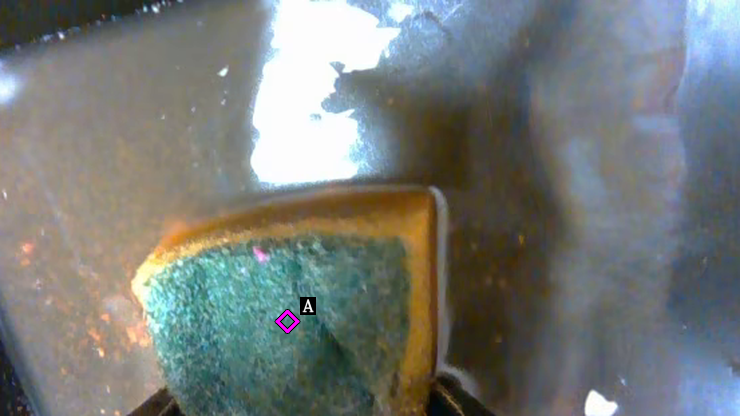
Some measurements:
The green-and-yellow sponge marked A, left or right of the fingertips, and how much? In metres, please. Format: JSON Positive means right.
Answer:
{"right_m": -0.004}
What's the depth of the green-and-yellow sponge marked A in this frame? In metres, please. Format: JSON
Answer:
{"value_m": 0.075}
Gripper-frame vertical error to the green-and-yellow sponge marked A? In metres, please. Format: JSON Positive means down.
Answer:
{"down_m": -0.027}
